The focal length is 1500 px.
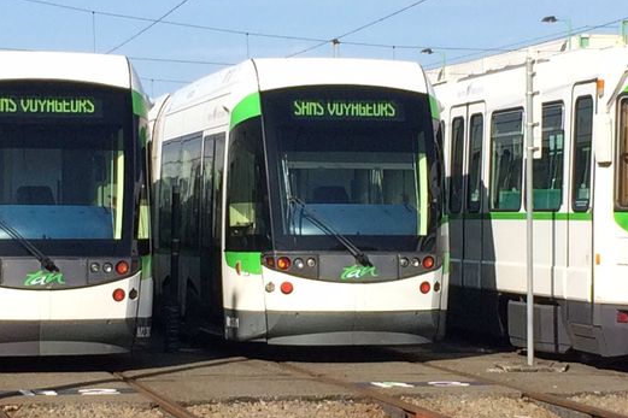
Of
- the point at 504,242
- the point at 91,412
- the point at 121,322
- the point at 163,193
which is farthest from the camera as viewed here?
the point at 163,193

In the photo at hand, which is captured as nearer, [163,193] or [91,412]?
[91,412]

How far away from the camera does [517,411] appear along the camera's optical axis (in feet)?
40.9

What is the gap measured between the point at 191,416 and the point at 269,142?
5073mm

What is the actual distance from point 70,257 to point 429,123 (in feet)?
13.9

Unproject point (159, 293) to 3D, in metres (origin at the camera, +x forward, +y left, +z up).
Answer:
(21.24, 2.18, -1.19)

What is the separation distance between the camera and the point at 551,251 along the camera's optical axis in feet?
53.6

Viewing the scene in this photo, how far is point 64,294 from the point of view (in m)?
14.6

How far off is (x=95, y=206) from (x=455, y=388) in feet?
13.2

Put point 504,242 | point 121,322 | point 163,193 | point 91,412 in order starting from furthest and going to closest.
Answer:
point 163,193, point 504,242, point 121,322, point 91,412

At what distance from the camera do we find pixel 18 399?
42.0ft

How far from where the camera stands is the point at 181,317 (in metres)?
19.7

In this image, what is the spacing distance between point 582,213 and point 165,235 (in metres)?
7.18

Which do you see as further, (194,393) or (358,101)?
(358,101)

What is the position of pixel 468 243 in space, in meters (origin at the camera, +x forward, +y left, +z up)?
(18.95, -1.95, -0.44)

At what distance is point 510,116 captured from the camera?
1789 cm

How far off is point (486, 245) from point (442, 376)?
11.7 ft

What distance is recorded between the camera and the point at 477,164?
18.9 m

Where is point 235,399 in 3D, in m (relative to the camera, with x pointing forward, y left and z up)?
(12.94, 0.67, -1.64)

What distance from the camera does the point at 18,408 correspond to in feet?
40.2

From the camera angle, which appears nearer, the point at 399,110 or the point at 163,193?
the point at 399,110

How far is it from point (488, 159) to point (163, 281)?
5009 millimetres

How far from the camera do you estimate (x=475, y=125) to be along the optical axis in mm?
19016
